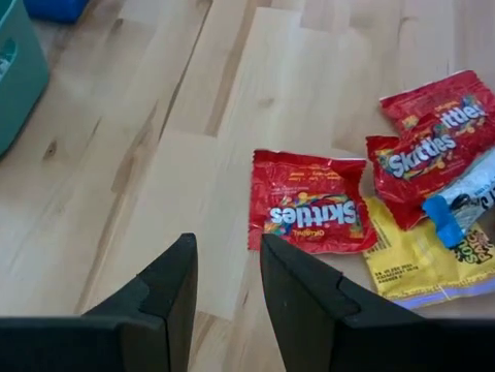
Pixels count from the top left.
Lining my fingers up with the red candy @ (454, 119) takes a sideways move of 18.2 cm right.
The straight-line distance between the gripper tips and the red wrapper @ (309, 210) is 12.9 cm.
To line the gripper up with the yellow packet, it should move 12.9 cm right and 6.3 cm down.
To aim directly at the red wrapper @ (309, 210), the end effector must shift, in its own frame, down.
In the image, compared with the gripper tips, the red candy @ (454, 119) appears higher.
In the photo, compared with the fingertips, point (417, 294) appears lower.
